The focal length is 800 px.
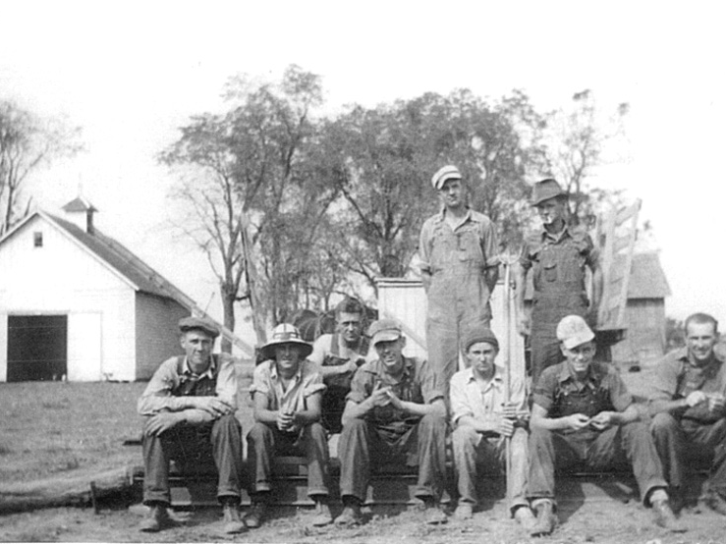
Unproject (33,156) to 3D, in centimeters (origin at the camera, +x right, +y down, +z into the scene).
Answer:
(-262, -92, 640)

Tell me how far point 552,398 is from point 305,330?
102 inches

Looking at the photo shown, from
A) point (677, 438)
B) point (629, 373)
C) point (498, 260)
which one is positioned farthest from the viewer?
point (629, 373)

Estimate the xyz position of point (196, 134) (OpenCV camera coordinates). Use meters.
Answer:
(-1.42, -1.18, 6.86)

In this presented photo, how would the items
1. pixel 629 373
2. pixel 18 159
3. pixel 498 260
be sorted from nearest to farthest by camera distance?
pixel 498 260, pixel 18 159, pixel 629 373

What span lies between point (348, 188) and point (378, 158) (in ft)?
1.62

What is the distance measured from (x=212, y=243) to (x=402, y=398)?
359 centimetres

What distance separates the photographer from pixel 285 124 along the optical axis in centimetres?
818

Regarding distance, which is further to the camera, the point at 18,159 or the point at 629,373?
the point at 629,373

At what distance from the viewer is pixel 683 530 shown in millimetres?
4233

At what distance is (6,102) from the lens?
6.06m

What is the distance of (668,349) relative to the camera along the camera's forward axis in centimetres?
675

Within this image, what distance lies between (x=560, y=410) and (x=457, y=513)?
0.82m

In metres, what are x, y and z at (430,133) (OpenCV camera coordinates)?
(0.73, -1.49, 8.49)

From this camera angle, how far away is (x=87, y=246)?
7338 mm

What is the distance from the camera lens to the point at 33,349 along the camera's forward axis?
6.12 m

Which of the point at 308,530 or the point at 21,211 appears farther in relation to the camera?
the point at 21,211

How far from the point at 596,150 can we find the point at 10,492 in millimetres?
5995

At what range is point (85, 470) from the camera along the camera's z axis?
5.51m

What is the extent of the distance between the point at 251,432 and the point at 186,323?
2.48 feet

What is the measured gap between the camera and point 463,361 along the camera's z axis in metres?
5.19

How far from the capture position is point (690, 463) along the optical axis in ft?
14.6

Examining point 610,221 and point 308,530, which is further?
point 610,221
